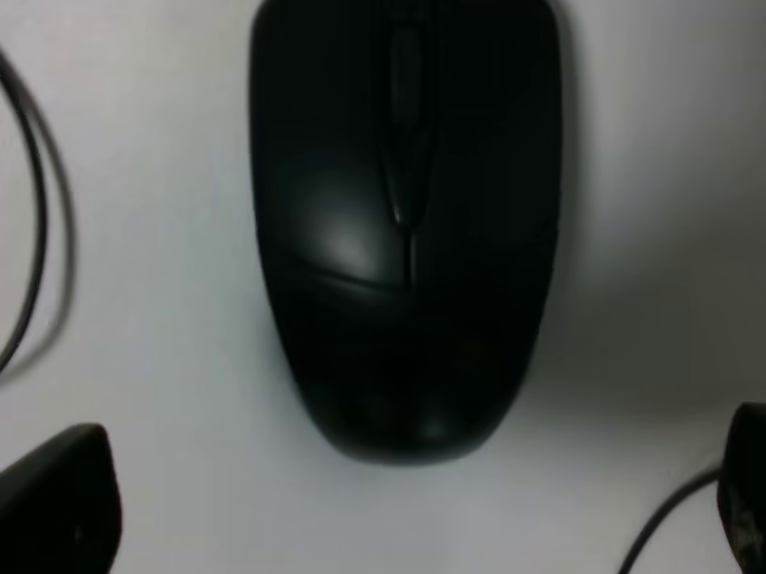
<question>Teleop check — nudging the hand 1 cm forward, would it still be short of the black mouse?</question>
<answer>yes</answer>
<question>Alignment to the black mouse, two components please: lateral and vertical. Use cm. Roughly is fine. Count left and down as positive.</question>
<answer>[+0, -5]</answer>
